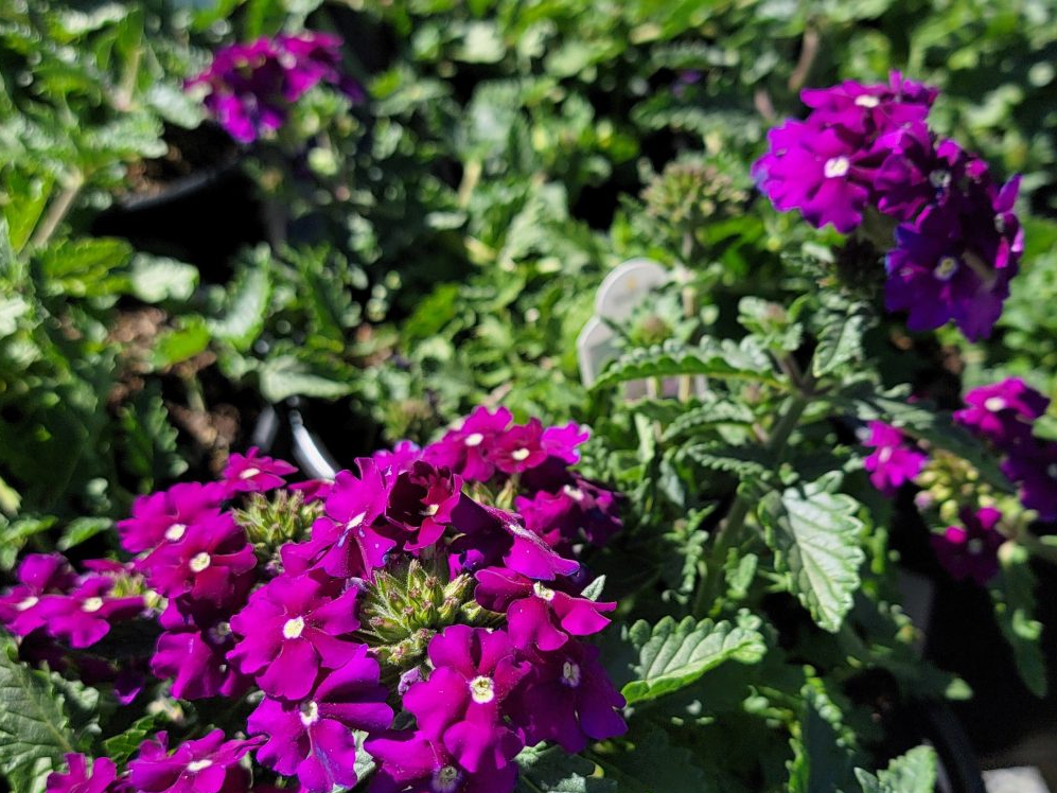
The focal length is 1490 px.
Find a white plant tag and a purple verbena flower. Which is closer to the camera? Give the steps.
White plant tag: at (615, 311), depth ≈ 27.4 cm
Purple verbena flower: at (439, 789), depth ≈ 18.1 cm
Comparison: 18.1 < 27.4
Closer to the camera: purple verbena flower
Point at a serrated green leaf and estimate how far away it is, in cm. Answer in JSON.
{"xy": [18, 709], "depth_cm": 21.5}
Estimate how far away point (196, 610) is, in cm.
20.3
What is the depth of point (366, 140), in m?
0.350
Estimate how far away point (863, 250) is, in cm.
22.6
